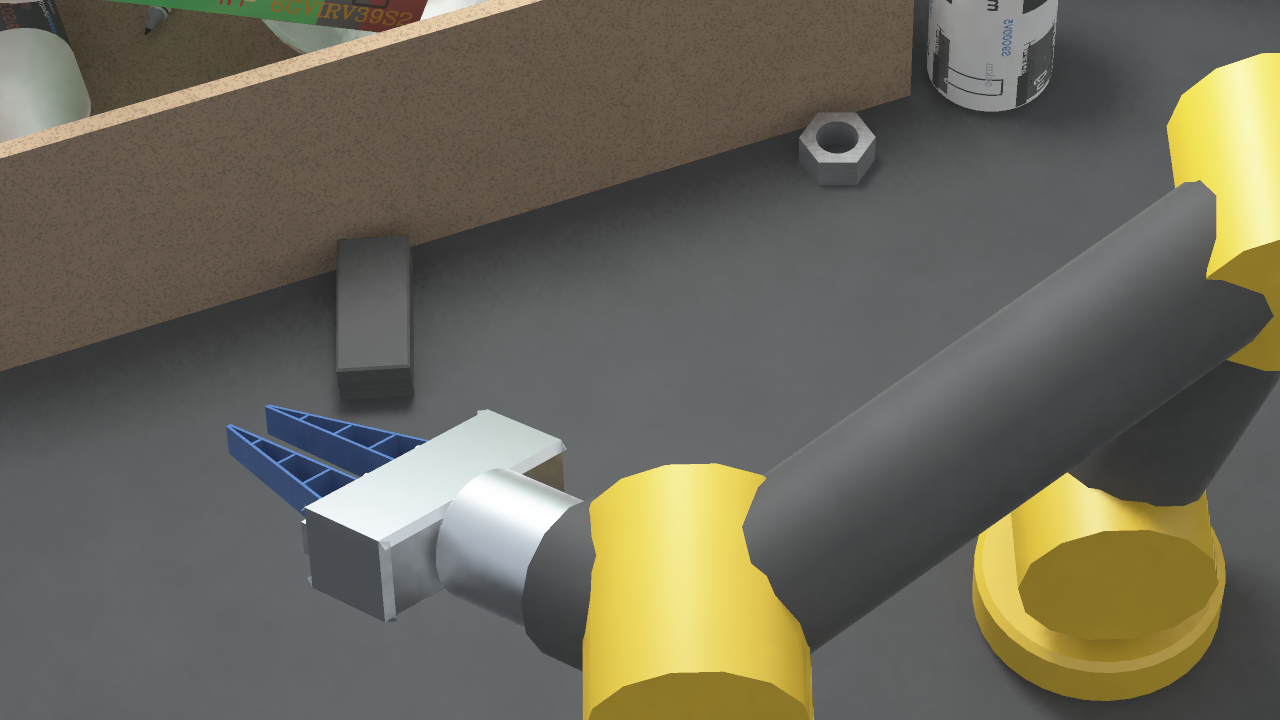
The estimated depth of the nut at pixel (840, 134) from the camera is 2.03 metres.
Going straight from the block at pixel (374, 318) to pixel (886, 11) covers 0.34 metres.
The nut at pixel (840, 134) and pixel (896, 99) are 0.05 metres apart.
Pixel (500, 137) has a depth from the camera of 1.95 metres.
From where the picture was taken, the block at pixel (374, 318) is about 1.93 metres away.
Judging by eye, pixel (19, 266) is 1.89 metres from the camera.
Pixel (896, 99) and pixel (1178, 643) differ in depth, and the closer of them is pixel (1178, 643).
